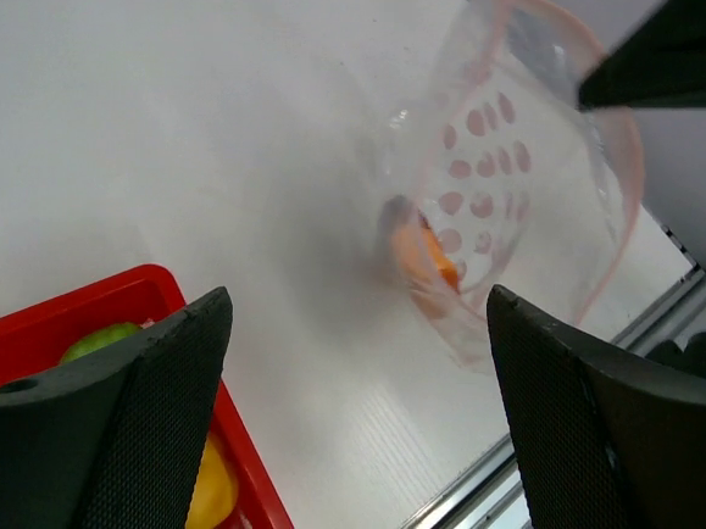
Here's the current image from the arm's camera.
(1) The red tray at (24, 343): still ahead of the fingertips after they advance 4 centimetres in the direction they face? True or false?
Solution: True.
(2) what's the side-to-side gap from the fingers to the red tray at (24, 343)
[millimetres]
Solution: Left by 238 millimetres.
